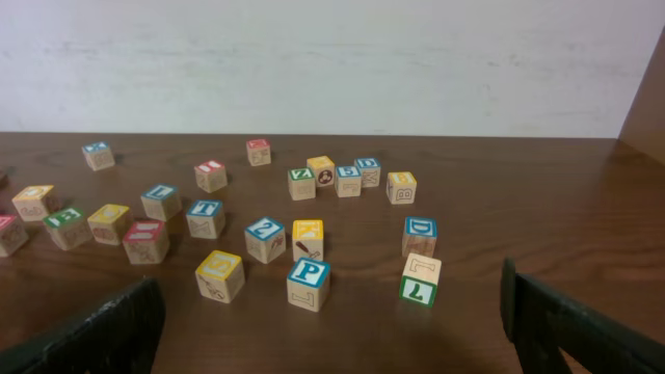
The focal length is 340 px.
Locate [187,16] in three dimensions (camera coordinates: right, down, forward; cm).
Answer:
(-22.2, -26.5, 52.4)

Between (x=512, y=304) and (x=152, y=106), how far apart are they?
64.3cm

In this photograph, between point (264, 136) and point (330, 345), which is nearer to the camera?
point (330, 345)

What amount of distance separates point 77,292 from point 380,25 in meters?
0.528

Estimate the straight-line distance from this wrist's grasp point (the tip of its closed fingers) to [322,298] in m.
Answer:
0.209

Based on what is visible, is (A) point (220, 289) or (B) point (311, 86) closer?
(A) point (220, 289)

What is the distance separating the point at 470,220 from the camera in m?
0.414

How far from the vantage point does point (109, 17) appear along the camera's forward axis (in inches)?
20.52

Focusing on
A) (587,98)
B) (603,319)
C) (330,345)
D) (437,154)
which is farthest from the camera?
(587,98)

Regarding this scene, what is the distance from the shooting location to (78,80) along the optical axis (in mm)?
567

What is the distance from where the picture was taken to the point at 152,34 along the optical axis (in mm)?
536

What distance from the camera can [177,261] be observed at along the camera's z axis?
1.119 ft

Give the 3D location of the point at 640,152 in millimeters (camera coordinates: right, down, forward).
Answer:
(558, -59, 598)

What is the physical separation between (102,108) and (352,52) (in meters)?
0.450

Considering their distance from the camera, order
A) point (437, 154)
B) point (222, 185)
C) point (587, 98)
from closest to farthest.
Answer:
point (222, 185), point (437, 154), point (587, 98)

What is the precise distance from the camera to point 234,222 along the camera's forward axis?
397mm

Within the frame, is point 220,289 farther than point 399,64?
No

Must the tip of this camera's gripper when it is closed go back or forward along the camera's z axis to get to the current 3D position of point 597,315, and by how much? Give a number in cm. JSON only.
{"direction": "back", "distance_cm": 2.5}

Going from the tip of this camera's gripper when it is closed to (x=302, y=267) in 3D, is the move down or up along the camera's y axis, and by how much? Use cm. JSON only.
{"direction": "down", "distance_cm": 3.7}

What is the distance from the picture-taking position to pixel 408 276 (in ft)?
0.963

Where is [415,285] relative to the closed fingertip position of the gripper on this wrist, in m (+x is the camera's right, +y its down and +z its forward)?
(0.076, 0.053, 0.200)

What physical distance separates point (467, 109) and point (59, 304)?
2.077 ft

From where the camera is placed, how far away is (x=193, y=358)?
25.5cm

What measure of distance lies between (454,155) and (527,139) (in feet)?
0.601

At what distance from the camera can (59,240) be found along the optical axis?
34.2 centimetres

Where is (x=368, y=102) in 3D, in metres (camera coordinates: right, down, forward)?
(0.070, -0.148, 0.602)

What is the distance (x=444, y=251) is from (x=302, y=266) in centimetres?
16.3
